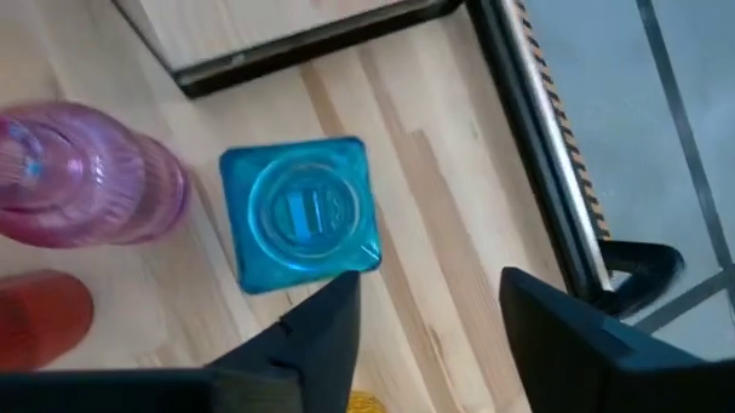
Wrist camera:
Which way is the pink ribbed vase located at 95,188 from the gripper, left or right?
left
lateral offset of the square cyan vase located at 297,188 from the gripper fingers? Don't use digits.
five centimetres to the left
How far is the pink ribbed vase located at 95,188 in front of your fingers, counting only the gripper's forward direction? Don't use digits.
four centimetres
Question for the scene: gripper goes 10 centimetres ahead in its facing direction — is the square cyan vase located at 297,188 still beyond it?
no
